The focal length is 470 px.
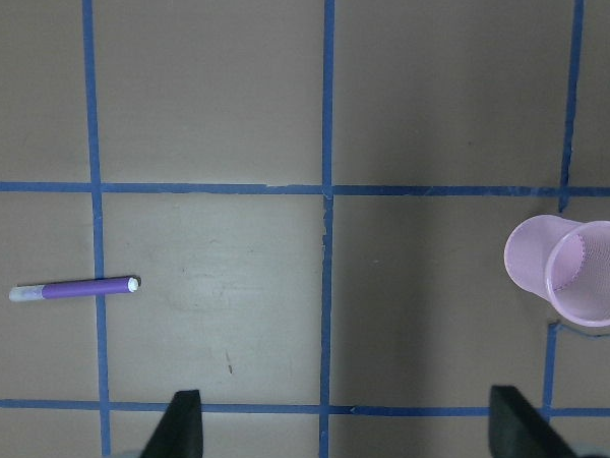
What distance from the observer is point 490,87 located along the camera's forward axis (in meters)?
0.468

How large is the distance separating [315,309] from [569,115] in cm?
32.6

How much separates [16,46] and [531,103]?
1.708 feet

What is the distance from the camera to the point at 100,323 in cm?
50.8

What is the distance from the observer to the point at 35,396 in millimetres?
520

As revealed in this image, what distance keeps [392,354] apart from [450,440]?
0.118m

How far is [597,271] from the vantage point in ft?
1.499

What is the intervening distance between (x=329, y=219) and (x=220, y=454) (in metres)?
0.289

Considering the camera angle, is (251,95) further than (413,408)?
No

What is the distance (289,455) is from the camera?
1.716 feet

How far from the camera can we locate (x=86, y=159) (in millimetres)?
486

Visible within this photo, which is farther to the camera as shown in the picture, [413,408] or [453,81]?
[413,408]

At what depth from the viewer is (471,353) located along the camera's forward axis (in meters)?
0.504

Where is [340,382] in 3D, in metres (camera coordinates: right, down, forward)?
(0.038, 0.166, 0.511)

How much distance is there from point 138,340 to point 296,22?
14.54 inches

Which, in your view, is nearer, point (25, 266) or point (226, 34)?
point (226, 34)

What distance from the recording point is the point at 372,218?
1.601 ft

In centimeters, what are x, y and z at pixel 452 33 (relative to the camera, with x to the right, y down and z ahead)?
(14.6, -19.3, 46.2)

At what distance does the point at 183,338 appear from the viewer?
509 mm

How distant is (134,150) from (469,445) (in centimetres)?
47.9

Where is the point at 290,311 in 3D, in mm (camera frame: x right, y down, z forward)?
(-16, 88, 503)
